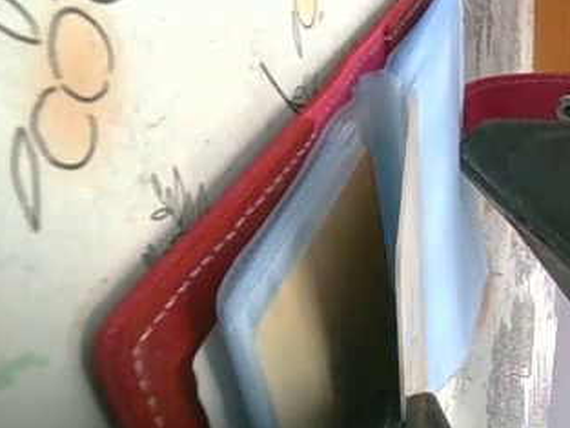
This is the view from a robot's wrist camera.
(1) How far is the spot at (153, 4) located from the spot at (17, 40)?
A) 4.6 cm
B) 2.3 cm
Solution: B
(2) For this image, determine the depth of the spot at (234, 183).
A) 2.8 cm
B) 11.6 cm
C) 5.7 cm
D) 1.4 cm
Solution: B
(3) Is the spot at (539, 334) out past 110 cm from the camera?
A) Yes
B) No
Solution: B
